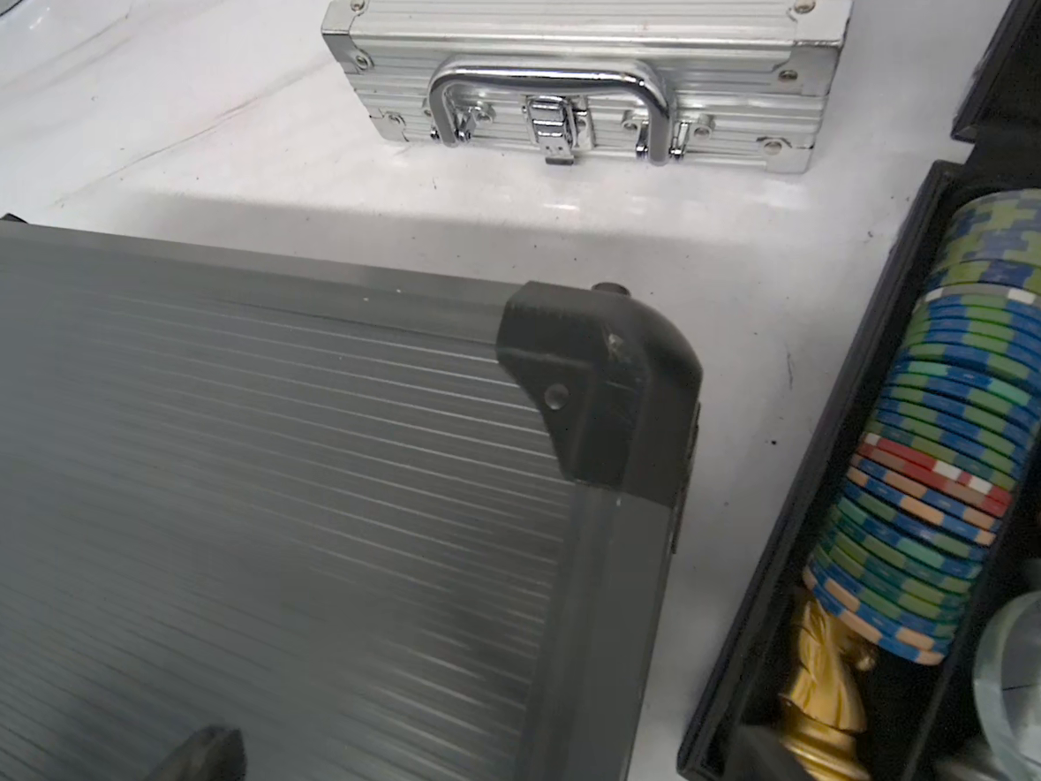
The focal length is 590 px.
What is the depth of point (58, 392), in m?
0.201
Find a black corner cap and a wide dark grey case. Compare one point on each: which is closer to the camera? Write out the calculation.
Black corner cap: pixel (598, 360), depth ≈ 14.3 cm
Wide dark grey case: pixel (180, 488), depth ≈ 17.6 cm
Compare the depths: 14.3 < 17.6
Answer: black corner cap
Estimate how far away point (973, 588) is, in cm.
17.3
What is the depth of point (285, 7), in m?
0.381
